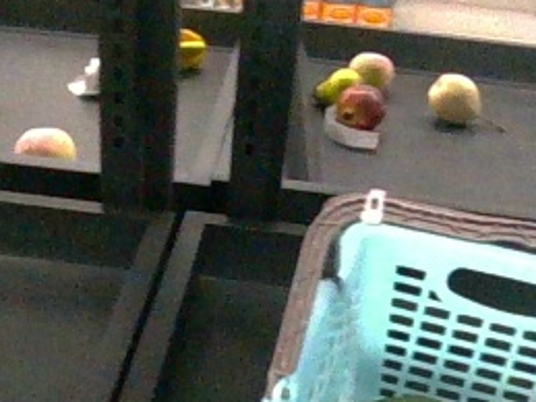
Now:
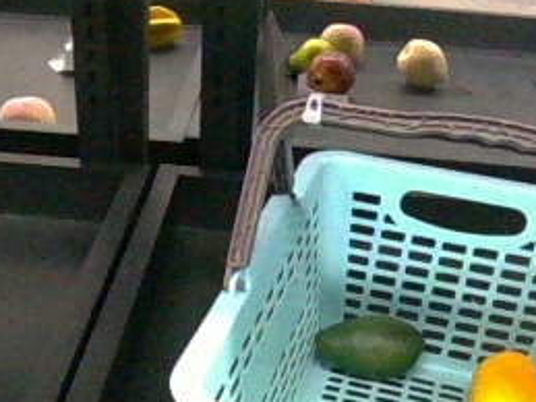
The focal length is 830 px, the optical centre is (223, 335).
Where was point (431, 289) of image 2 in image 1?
[475, 369]
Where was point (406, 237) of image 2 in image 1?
[451, 315]
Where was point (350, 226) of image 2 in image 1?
[392, 301]
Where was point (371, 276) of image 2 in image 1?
[411, 353]
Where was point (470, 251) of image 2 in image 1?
[520, 334]
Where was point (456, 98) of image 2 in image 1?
[487, 135]
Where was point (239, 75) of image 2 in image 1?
[273, 123]
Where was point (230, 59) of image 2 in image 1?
[265, 106]
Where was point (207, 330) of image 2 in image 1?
out of view
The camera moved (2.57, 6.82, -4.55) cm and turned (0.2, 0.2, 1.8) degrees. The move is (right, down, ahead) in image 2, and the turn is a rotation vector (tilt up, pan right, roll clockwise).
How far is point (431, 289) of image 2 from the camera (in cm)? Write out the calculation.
Same point in image 1: (475, 369)
Lens distortion: small
Corrected for the turn = (475, 369) rotated by (-0.2, -0.2, -1.8) degrees = (473, 364)
Shift in y = 364 − 289 = 75 px
Pixels from centre = 364 − 335 = 29 px
Depth = (focal length × move down − pixels from centre × move ahead) / shift = (830 × 6.82 − 29 × (-4.55)) / 75 = (5660.6 − (-131.95)) / 75 = 5792.55 / 75 = 77.2 cm
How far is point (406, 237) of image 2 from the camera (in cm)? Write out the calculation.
Same point in image 1: (451, 315)
Lens distortion: small
Corrected for the turn = (451, 315) rotated by (-0.2, -0.2, -1.8) degrees = (447, 311)
Shift in y = 311 − 237 = 74 px
Pixels from centre = 311 − 335 = -24 px
Depth = (focal length × move down − pixels from centre × move ahead) / shift = (830 × 6.82 − (-24) × (-4.55)) / 74 = (5660.6 − 109.2) / 74 = 5551.4 / 74 = 75.0 cm
